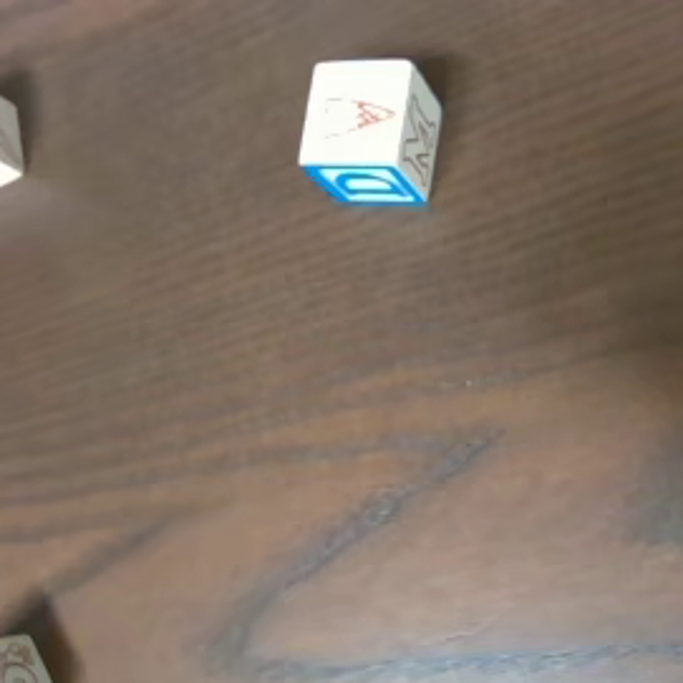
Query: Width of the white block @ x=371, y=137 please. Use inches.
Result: 1.5 in, roughly.
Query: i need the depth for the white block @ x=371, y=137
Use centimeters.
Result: Around 22.3 cm.
